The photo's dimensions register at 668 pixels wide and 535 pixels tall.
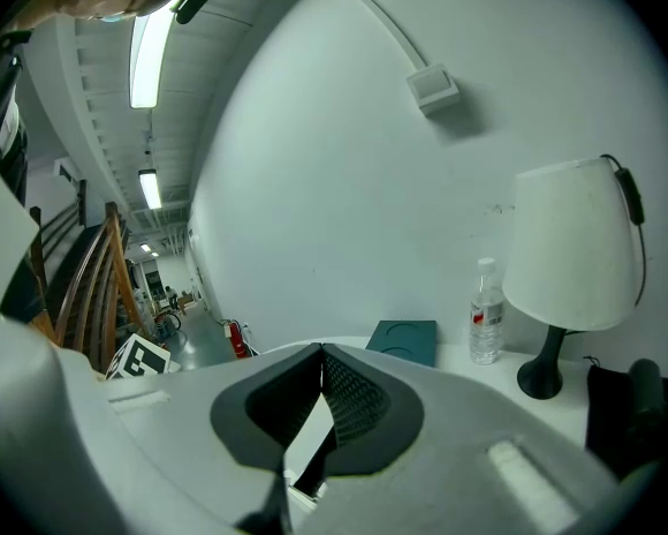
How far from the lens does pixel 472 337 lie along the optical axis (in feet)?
1.021

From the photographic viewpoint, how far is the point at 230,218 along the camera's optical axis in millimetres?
1095

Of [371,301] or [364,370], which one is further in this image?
[371,301]

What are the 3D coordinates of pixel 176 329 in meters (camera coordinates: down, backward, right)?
(1.370, -2.811, -3.320)

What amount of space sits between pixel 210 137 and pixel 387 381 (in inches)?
76.57

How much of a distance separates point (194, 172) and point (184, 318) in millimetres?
3762

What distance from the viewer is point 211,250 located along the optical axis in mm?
1756

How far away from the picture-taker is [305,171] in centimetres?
53.6

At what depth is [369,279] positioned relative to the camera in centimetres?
50.6

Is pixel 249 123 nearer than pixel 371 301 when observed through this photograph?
No

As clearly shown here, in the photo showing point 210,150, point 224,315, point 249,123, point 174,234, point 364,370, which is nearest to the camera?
point 364,370

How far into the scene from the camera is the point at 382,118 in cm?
33.2

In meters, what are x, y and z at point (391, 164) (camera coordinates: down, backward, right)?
(-0.243, -0.366, 0.138)

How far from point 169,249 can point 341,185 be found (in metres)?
5.450

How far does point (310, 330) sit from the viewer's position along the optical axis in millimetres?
792

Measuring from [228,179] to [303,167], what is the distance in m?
0.797

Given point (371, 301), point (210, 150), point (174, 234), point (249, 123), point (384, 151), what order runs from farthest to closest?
point (174, 234) > point (210, 150) > point (249, 123) > point (371, 301) > point (384, 151)

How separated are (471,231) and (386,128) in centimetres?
30.3

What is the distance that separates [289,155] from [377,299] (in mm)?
591

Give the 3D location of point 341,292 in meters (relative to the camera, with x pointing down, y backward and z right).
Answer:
(0.085, -0.592, 0.026)

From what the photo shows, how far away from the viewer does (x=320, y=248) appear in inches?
23.42

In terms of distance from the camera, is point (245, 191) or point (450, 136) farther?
point (245, 191)

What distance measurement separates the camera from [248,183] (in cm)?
81.1
